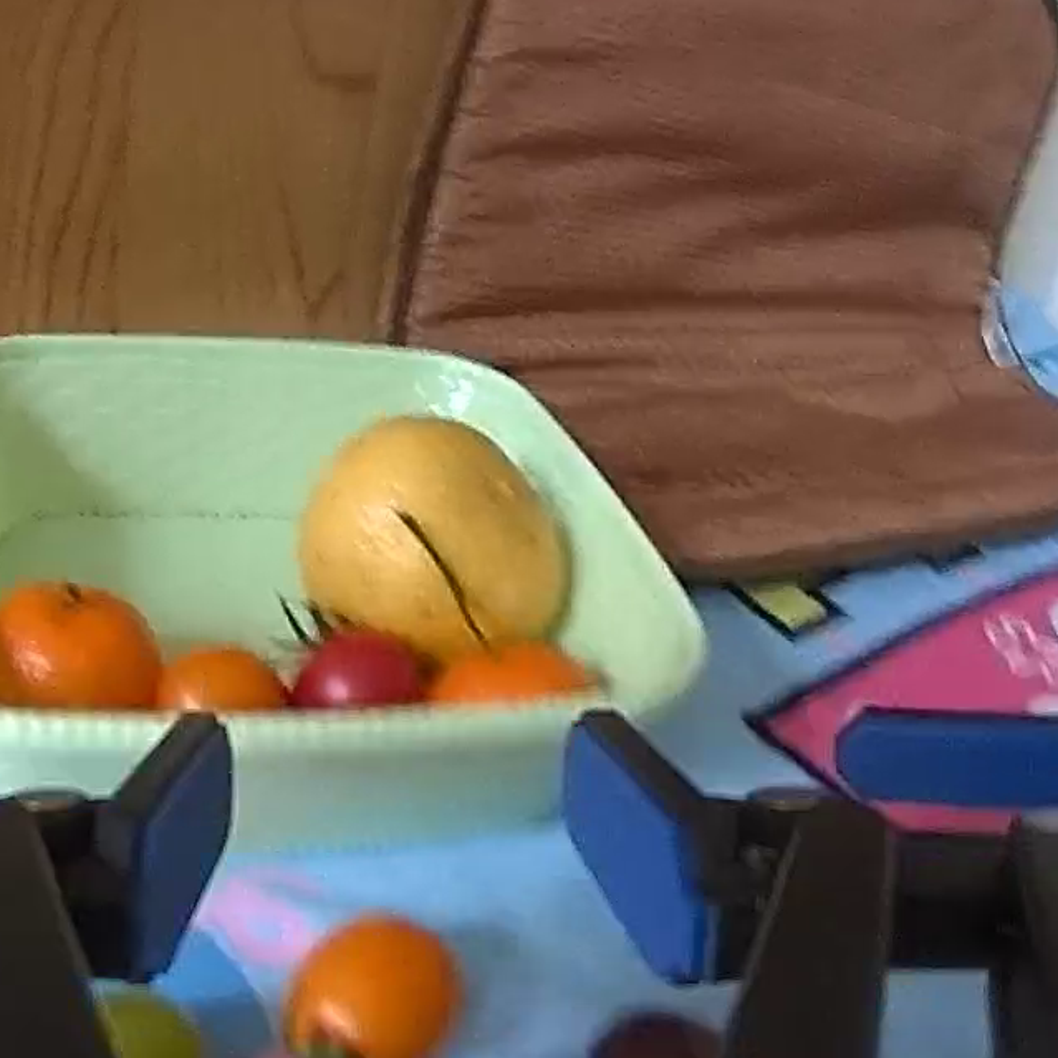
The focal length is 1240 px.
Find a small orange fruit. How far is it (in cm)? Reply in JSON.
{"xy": [216, 679], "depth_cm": 25.4}
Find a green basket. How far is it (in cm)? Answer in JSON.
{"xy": [151, 471], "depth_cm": 35.8}
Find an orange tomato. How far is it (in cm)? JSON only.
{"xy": [58, 643], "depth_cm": 25.0}
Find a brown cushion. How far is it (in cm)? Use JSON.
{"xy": [712, 194], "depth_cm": 49.3}
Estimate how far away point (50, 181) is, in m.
0.38
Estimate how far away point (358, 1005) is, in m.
0.20
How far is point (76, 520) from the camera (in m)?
0.35
